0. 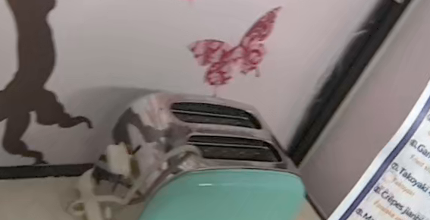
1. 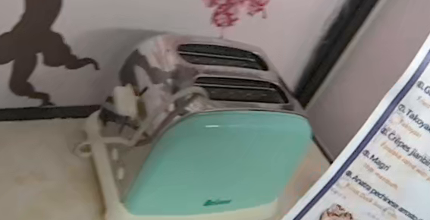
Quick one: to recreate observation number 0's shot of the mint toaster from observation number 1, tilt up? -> Yes
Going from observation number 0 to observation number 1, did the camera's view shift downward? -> Yes
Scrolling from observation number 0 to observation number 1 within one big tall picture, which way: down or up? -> Down
